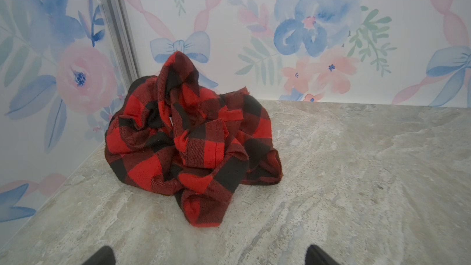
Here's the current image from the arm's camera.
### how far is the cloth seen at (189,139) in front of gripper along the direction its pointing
13.8 cm along the approach axis.

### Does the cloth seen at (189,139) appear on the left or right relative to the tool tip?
Going by the photo, left.

